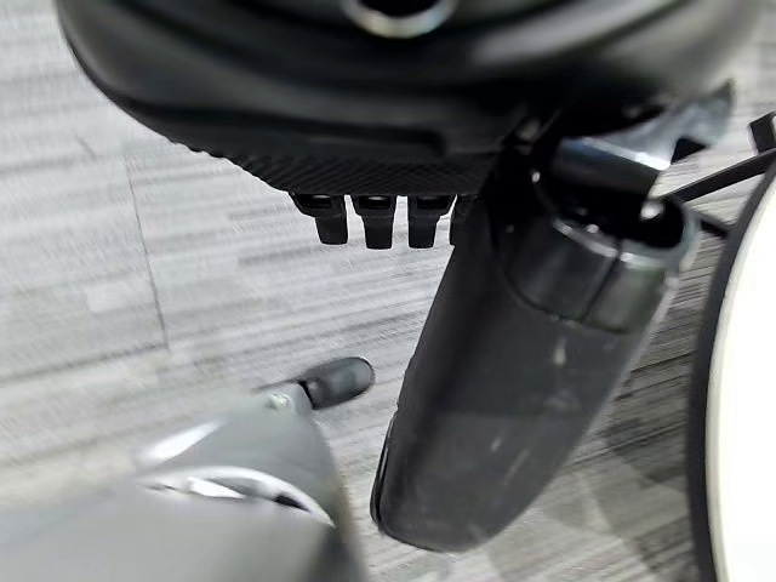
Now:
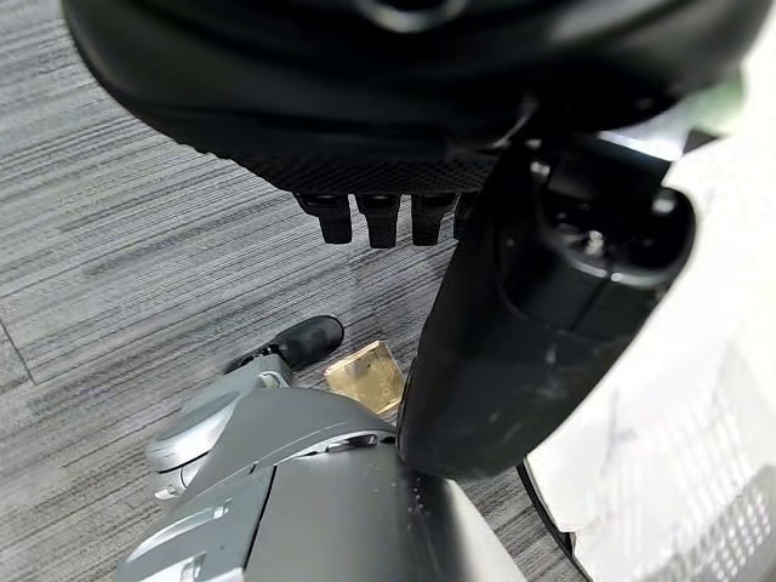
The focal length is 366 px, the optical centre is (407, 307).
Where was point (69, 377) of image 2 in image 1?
[202, 353]
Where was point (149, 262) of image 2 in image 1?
[297, 263]
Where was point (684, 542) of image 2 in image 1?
out of view
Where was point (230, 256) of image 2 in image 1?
[367, 272]
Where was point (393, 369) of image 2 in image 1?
hidden
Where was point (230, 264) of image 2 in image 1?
[365, 280]
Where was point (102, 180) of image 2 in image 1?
hidden
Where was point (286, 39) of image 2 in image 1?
on the gripper
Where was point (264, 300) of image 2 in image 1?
[388, 319]
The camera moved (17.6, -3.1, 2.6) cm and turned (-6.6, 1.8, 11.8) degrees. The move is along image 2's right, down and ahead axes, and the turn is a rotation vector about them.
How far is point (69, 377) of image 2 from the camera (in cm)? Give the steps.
Match in image 1: (202, 353)
Lens distortion: small
Corrected for the turn = (202, 353) rotated by (6.6, -1.8, -11.8) degrees = (199, 353)
Parallax in x = 199 - 69 = 130 px
Pixels from centre = 199 - 407 = -208 px
Depth = (focal length * move right - pixels from centre * move ahead) / parallax = (366 * 17.6 - (-208) * 2.6) / 130 = (6441.6 - (-540.8)) / 130 = 6982.4 / 130 = 53.7 cm
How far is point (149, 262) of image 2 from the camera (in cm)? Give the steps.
Match in image 1: (297, 263)
Lens distortion: small
Corrected for the turn = (297, 263) rotated by (6.6, -1.8, -11.8) degrees = (271, 245)
Parallax in x = 271 - 149 = 122 px
Pixels from centre = 271 - 407 = -136 px
Depth = (focal length * move right - pixels from centre * move ahead) / parallax = (366 * 17.6 - (-136) * 2.6) / 122 = (6441.6 - (-353.6)) / 122 = 6795.2 / 122 = 55.7 cm
